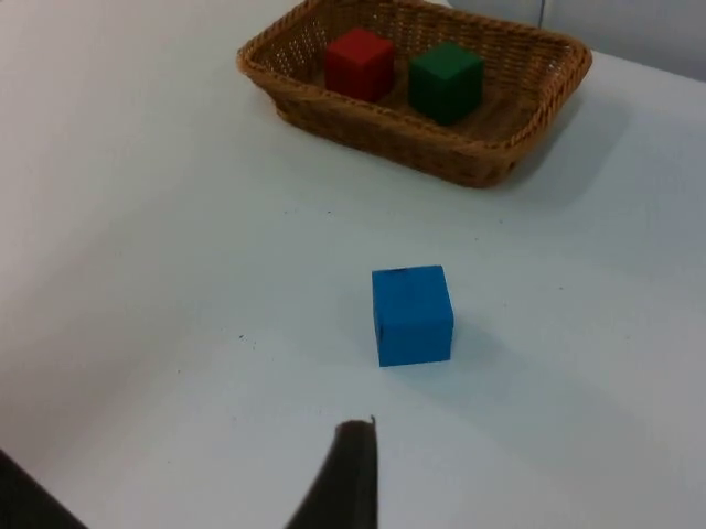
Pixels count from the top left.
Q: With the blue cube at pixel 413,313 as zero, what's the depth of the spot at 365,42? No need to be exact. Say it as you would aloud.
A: Two hundred five millimetres.
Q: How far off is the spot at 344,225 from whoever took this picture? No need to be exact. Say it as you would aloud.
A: Five hundred sixty-nine millimetres.
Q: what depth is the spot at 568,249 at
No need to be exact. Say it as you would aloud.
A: Five hundred thirty-eight millimetres.
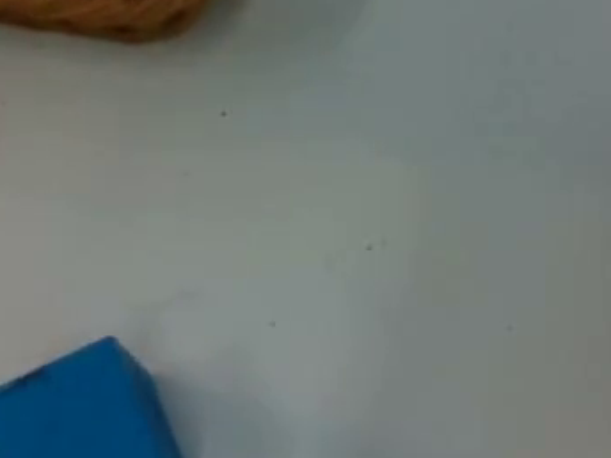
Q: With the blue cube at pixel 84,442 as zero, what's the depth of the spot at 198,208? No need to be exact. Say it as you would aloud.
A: Eighty-two millimetres.
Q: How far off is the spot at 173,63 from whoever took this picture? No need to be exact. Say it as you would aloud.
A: Four hundred fifty millimetres.
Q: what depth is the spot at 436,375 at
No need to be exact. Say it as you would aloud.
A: Three hundred eighty-five millimetres.
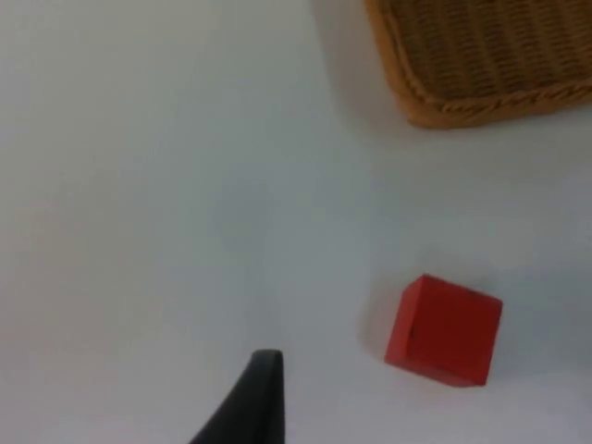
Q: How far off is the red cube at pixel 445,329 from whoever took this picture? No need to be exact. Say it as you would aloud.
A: Three hundred seventeen millimetres.
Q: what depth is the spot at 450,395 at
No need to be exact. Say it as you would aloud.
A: Three hundred fifty-five millimetres.
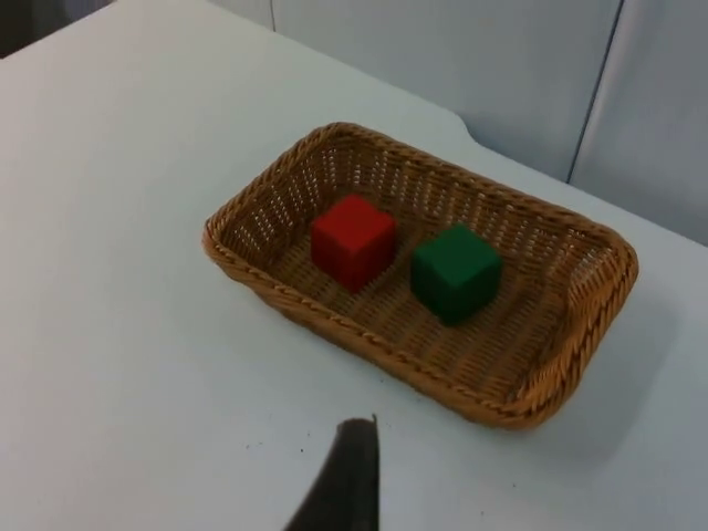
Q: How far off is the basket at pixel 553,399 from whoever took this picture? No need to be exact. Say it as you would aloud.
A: Four hundred twenty-five millimetres.
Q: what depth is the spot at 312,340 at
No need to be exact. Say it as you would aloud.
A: Five hundred thirty-three millimetres.
